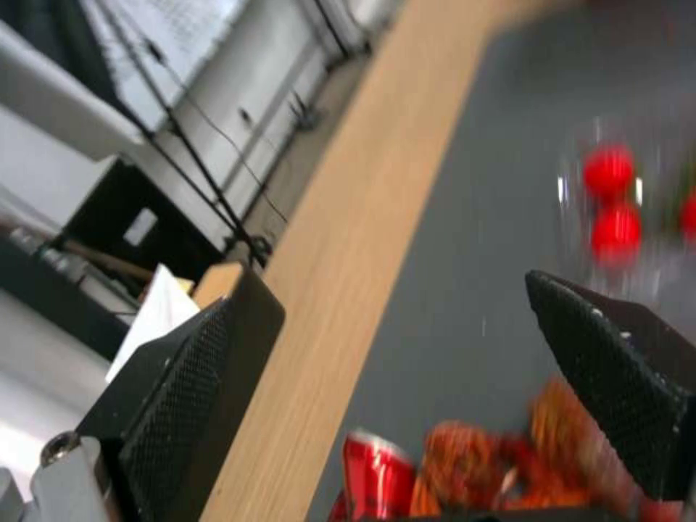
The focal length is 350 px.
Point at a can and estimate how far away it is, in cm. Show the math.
Location: (373, 478)
Endpoints: (344, 476), (416, 474)
Apparent size = sqrt((416 - 344)^2 + (476 - 474)^2) = 72 px
True size: about 5.0 cm
Depth = focal length * true size / apparent size = 350 * 5.0 / 72 = 24.3 cm
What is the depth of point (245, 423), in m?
0.418
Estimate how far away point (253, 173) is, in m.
2.617
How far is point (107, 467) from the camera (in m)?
0.065
